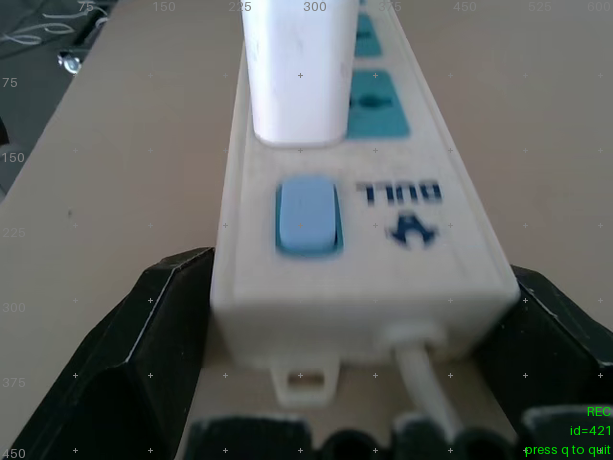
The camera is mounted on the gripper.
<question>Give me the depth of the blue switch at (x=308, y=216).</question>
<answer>7.8 cm</answer>
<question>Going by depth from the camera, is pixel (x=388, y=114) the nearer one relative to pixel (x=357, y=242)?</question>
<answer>No</answer>
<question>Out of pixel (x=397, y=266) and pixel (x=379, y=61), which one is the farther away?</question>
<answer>Pixel (x=379, y=61)</answer>
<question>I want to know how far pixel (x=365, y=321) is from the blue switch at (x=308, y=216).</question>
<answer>2.4 cm</answer>
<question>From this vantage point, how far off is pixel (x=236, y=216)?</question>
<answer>7.9 cm</answer>
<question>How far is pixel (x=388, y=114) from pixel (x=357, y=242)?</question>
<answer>4.3 cm</answer>
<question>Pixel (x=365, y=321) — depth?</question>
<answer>7.7 cm</answer>
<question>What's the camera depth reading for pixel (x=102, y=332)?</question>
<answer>6.1 cm</answer>
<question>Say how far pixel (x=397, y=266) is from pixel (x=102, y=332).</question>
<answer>5.5 cm</answer>
